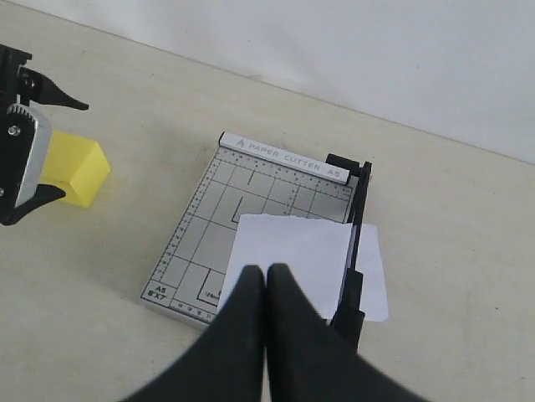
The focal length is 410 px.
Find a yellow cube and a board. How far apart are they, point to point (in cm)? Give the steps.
Yellow cube: at (77, 165), depth ≈ 46.7 cm
Board: at (252, 176), depth ≈ 49.4 cm
Offset across the image ≈ 19.6 cm
Depth offset = 49.4 - 46.7 = 2.7 cm
Straight-line distance = sqrt(offset across the image^2 + depth offset^2) = sqrt(19.6^2 + 2.7^2) = 19.8 cm
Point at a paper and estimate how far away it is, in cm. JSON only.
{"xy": [313, 246], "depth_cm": 44.8}
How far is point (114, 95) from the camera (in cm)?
60.5
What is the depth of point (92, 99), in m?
0.599
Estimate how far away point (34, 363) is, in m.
0.412
